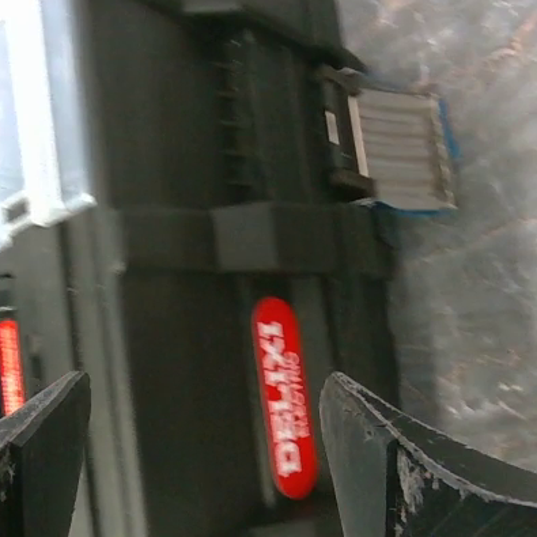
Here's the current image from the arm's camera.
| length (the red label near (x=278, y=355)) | 7.8 cm |
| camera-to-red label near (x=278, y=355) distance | 21.2 cm |
